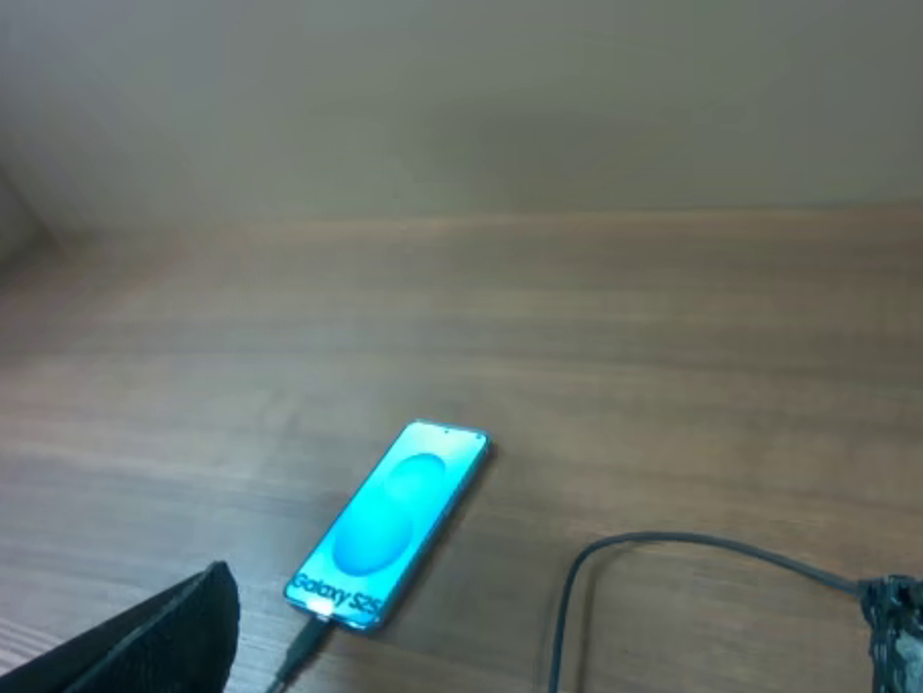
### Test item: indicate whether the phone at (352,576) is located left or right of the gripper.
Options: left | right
left

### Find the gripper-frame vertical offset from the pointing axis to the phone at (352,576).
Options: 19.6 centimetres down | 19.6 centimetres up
19.6 centimetres down

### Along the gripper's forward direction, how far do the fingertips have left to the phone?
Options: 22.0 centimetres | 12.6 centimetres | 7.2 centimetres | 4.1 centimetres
22.0 centimetres

